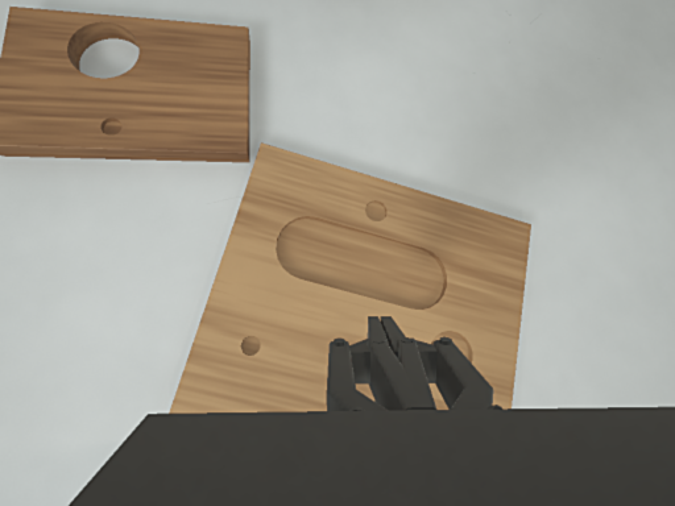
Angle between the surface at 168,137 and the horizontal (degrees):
0
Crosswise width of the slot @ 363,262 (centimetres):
4.1
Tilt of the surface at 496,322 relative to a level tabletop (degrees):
0
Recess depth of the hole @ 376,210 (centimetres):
0.3
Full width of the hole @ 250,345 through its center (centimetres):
1.1
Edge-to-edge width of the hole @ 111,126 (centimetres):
1.2
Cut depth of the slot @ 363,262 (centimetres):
0.5
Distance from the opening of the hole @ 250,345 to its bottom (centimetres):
0.4
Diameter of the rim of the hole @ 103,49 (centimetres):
4.2
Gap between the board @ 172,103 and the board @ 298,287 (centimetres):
0.5
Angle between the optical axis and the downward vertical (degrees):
15
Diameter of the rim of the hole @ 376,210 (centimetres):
1.5
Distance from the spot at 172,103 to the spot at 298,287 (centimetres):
14.2
